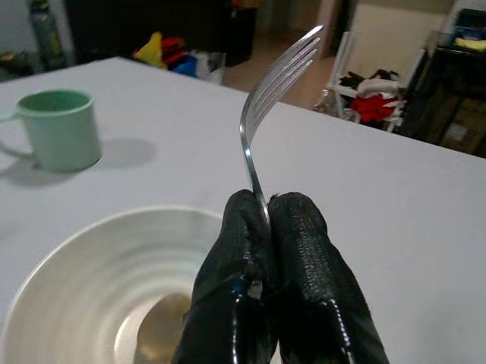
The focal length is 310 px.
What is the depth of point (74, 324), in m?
0.20
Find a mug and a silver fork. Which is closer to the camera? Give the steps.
Mug: pixel (58, 117), depth ≈ 33.6 cm
Silver fork: pixel (292, 64), depth ≈ 11.9 cm
Compare the depths: 11.9 < 33.6
Closer to the camera: silver fork
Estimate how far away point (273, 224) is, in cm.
8.1
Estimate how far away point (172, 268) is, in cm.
24.2
